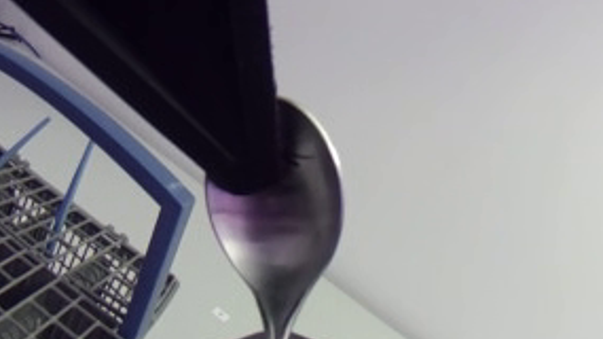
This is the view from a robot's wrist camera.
Question: What's the camera's distance to the metal spoon at (282, 240) (mm)?
Answer: It's roughly 93 millimeters from the lens.

Question: Say which is more distant from the camera: the point at (565, 149) or the point at (371, 270).
Answer: The point at (371, 270) is more distant.

Question: Can you tell how far the point at (443, 204) is from the camera (mm)?
Answer: 701 millimeters from the camera.

Question: Which has the larger distance to the camera, the point at (434, 282) or the point at (295, 202)?
Answer: I think the point at (434, 282).

Question: What's the 3D distance the point at (295, 202) to the metal spoon at (282, 240) (mm)?
Answer: About 8 millimeters.

Question: how about the point at (379, 236), is it farther than 2000 millimeters from the camera
Answer: No.

Question: Tell me the distance from the viewpoint to the point at (585, 238). I need it in mm.
Answer: I'd estimate 637 millimeters.

Question: Work out how far the point at (379, 236) is from the point at (585, 238). I need it in mm.
Answer: Around 326 millimeters.

